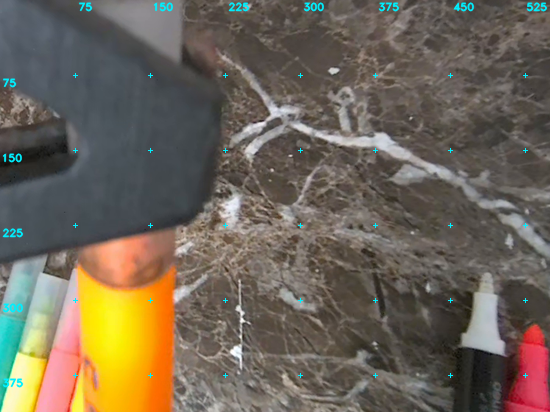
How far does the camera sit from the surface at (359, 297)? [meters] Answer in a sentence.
From where the picture was taken, the surface at (359, 297) is about 0.222 m away.
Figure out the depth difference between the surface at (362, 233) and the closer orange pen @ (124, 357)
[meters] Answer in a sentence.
The front-to-back separation from the orange pen @ (124, 357) back to the surface at (362, 233) is 0.151 m.
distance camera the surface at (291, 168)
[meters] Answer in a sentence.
From where the picture was taken, the surface at (291, 168) is about 0.236 m away.
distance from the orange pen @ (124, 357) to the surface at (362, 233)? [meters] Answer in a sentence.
As the crow flies, the orange pen @ (124, 357) to the surface at (362, 233) is 0.162 m.
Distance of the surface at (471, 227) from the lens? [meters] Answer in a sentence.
The distance from the camera to the surface at (471, 227) is 0.227 m.
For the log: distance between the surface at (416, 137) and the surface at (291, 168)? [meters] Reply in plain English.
Straight-line distance, the surface at (416, 137) to the surface at (291, 168): 0.052 m.
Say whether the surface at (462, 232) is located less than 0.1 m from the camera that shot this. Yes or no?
No
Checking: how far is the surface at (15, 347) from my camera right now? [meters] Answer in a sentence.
In this image, the depth of the surface at (15, 347) is roughly 0.210 m.
